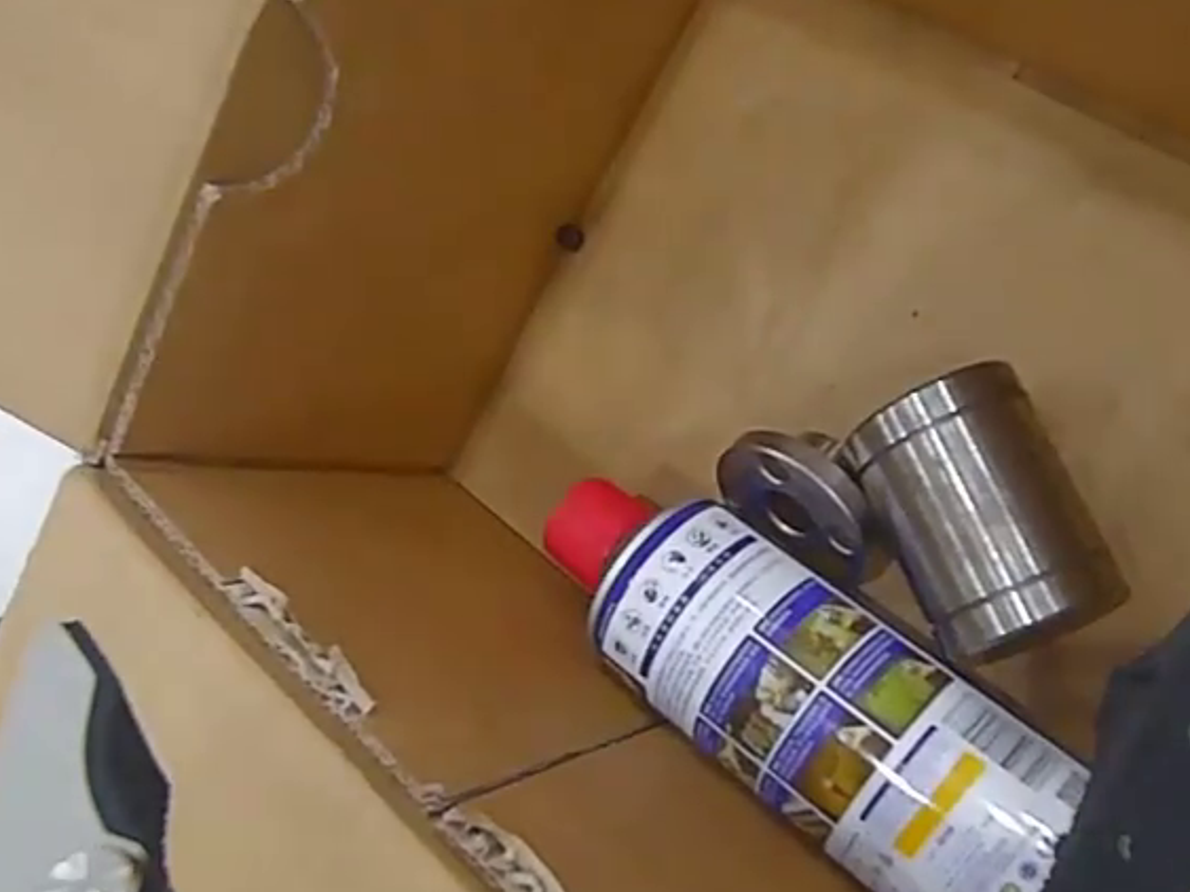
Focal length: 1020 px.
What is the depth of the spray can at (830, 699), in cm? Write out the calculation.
Real span ≈ 6.2 cm
Edge pixels: (751, 793), (893, 625)
Span in the image = √((893 − 751)² + (793 − 625)²) = 220 px
Distance = focal length × real span ÷ span in the image = 1020 × 6.2 ÷ 220 = 28.7 cm
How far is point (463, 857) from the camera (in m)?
0.224
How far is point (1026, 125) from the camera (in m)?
0.296
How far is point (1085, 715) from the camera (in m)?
0.297
